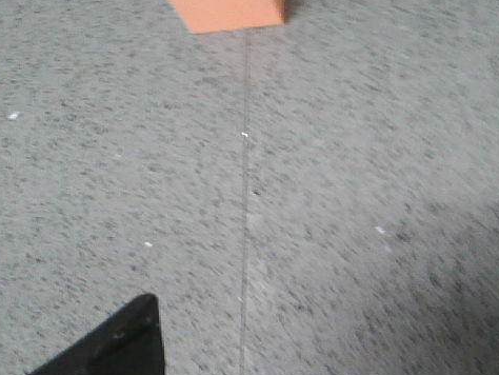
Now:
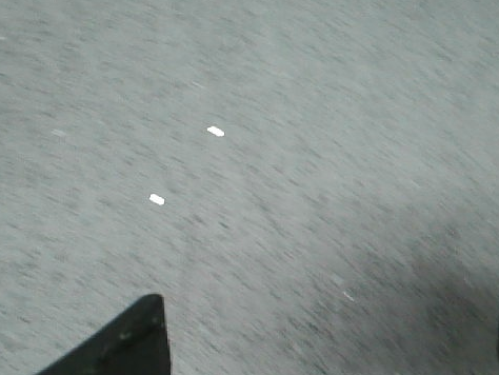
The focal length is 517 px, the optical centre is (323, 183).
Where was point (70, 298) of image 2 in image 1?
[143, 86]
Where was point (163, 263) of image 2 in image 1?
[224, 49]
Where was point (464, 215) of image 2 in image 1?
out of view
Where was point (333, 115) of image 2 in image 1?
out of view
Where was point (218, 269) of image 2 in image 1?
[275, 47]
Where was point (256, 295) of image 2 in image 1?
[313, 65]
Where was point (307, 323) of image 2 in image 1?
[365, 83]
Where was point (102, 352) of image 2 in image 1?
on the gripper
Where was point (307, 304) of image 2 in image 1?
[364, 67]
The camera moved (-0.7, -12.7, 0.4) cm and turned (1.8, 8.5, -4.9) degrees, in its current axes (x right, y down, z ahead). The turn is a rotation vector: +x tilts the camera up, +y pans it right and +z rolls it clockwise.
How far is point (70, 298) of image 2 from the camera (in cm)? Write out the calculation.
Same point in image 1: (143, 86)
Lens distortion: small
With the camera's turn undone = (143, 86) rotated by (-1.8, -8.5, 4.9) degrees = (62, 78)
Shift in y = 78 - 298 = -220 px
Pixels from centre = 78 - 183 = -105 px
Depth = (focal length * move down - pixels from centre * move ahead) / shift = (517 * (-12.7) - (-105) * 0.4) / (-220) = (-6565.9 - (-42)) / (-220) = -6523.9 / (-220) = 29.7 cm
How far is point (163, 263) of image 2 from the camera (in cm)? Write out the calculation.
Same point in image 1: (224, 49)
Lens distortion: small
With the camera's turn undone = (224, 49) rotated by (-1.8, -8.5, 4.9) degrees = (155, 50)
Shift in y = 50 - 263 = -213 px
Pixels from centre = 50 - 183 = -133 px
Depth = (focal length * move down - pixels from centre * move ahead) / shift = (517 * (-12.7) - (-133) * 0.4) / (-213) = (-6565.9 - (-53.2)) / (-213) = -6512.7 / (-213) = 30.6 cm
